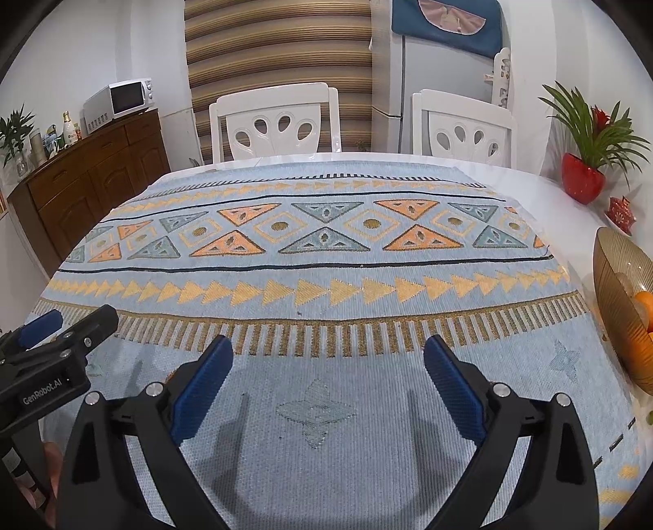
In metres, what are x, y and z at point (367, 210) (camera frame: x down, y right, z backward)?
(-0.068, 0.046, -0.285)

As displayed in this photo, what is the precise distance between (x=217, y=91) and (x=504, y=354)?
1.969m

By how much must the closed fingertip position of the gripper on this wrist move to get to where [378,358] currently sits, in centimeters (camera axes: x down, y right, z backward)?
(2.1, 3.2, -2.5)

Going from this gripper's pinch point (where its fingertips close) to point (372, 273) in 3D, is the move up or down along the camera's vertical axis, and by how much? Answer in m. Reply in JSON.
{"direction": "up", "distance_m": 0.033}

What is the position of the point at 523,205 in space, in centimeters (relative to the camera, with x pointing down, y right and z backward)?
(-11.5, 35.3, -34.3)

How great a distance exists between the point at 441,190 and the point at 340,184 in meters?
0.146

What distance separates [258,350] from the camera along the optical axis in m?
0.161

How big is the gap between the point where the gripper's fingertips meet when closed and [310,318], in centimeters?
5.3

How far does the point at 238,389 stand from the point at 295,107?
682 millimetres

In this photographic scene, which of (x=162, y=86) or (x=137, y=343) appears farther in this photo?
(x=162, y=86)

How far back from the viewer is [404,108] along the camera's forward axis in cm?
90.6

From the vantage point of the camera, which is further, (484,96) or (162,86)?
(162,86)

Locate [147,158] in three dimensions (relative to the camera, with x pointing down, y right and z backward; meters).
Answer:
(-0.728, -1.175, -1.225)

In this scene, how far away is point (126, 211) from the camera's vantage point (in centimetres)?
33.8

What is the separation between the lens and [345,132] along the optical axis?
5.100 feet

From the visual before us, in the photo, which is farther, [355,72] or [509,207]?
[355,72]

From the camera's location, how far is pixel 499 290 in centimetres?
18.9

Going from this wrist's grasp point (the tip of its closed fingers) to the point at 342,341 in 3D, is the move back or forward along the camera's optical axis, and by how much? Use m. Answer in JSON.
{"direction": "forward", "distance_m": 0.036}

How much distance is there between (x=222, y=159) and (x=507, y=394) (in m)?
0.767

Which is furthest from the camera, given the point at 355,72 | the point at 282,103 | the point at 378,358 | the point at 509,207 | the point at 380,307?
the point at 355,72

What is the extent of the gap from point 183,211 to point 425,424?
36.7 centimetres

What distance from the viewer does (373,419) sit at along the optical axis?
124 mm

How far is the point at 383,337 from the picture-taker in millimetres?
166

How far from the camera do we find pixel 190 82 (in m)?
1.223

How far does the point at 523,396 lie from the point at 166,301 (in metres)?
0.295

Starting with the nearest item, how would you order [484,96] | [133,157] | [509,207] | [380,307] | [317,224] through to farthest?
[380,307] < [317,224] < [509,207] < [484,96] < [133,157]

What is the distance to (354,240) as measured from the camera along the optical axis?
0.813ft
